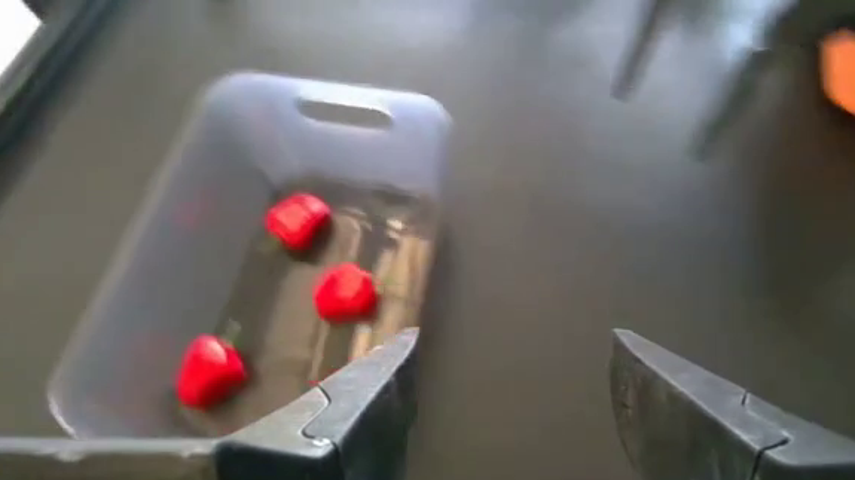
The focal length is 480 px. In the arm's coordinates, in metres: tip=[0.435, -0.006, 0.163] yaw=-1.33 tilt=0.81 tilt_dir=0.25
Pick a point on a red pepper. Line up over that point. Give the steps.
Red pepper: pixel (299, 214)
Spot straight below the gripper: (495, 445)
Offset right in the image ≈ -0.116 m
Offset up in the image ≈ 0.130 m
Image right, in the arm's axes = (cos(yaw), sin(yaw)) = (cos(-1.33), sin(-1.33)) = (0.238, -0.971)
Image up, in the arm's axes = (-sin(yaw), cos(yaw)) = (0.971, 0.238)
Move = offset right × image right + offset up × image up = -0.116 × (0.238, -0.971) + 0.130 × (0.971, 0.238) = (0.099, 0.144) m
New position = tip + move = (0.435, -0.006) + (0.099, 0.144) = (0.534, 0.138) m
Length of the move = √(0.099² + 0.144²) = 0.175 m
Lined up before the move (within 0.02 m)? 0.175 ≥ 0.02, so no
